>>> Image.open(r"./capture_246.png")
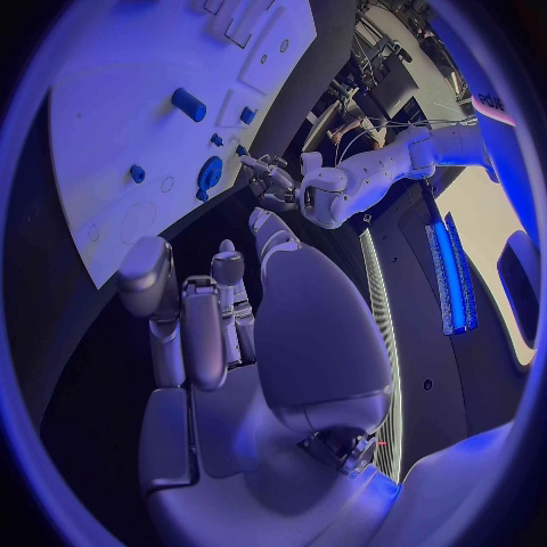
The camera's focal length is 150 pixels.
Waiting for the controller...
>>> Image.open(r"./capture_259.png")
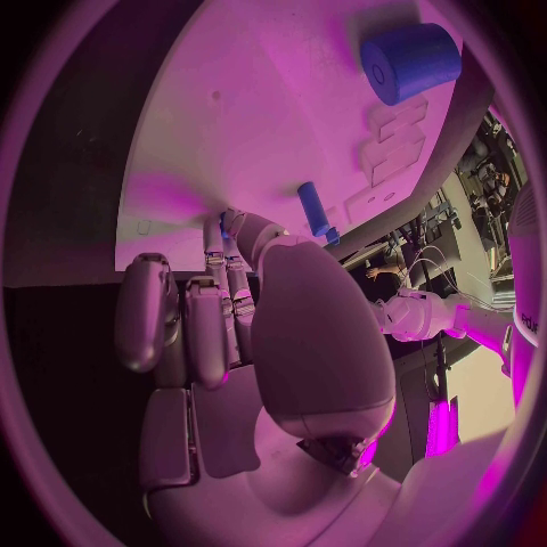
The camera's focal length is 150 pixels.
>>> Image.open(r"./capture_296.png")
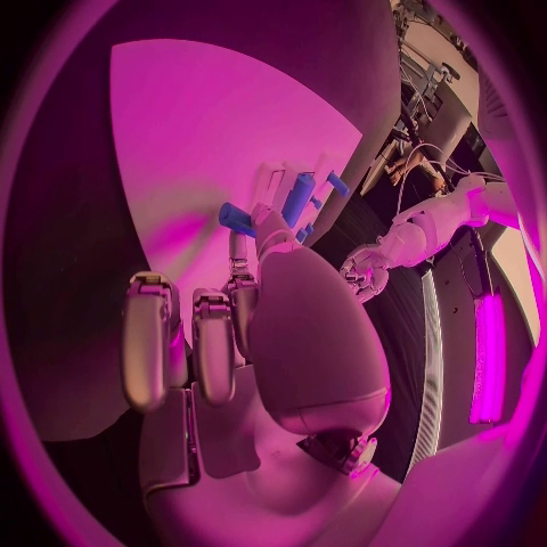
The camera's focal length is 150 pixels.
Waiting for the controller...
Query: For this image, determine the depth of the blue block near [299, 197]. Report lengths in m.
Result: Approx. 0.159 metres
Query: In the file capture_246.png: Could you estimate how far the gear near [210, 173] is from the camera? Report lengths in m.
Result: Approx. 0.250 metres
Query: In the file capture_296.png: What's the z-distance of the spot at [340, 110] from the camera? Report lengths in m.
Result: Approx. 0.142 metres
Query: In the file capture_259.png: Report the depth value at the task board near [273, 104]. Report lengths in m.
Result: Approx. 0.065 metres
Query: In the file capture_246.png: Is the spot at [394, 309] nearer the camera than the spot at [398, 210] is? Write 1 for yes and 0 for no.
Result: 1
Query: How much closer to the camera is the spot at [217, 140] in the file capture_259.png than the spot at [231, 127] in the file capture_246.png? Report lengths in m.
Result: 0.153 metres
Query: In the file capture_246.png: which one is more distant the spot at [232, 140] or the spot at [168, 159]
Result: The spot at [232, 140]
